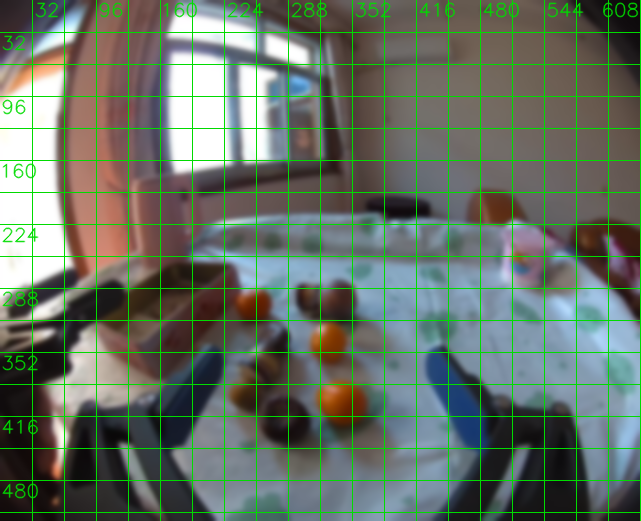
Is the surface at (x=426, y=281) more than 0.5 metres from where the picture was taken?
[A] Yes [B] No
B
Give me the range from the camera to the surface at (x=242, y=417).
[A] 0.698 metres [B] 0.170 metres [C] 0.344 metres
B
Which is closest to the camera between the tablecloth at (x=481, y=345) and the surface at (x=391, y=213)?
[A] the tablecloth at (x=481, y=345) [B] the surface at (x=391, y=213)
A
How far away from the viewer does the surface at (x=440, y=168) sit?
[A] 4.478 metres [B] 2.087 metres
B
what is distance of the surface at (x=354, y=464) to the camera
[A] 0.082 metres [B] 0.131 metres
B
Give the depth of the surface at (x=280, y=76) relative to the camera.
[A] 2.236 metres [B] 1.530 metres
B
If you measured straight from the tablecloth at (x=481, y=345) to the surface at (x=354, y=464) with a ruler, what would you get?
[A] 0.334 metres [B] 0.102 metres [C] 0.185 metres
C
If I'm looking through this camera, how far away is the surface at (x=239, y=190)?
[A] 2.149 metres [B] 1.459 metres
B
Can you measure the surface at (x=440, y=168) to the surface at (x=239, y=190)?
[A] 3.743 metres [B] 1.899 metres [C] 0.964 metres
B
